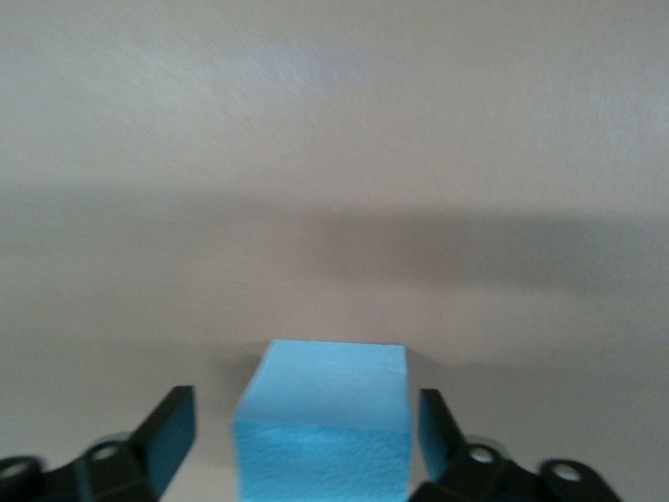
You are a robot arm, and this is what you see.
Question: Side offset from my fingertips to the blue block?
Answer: right by 0.2 in

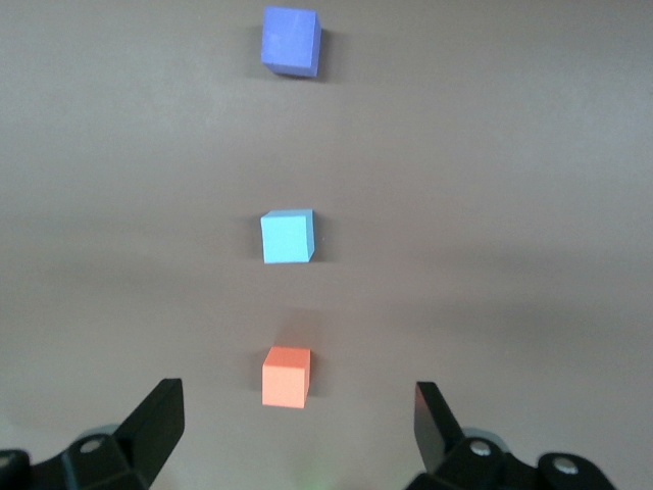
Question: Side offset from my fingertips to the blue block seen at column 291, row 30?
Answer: left by 1.2 in

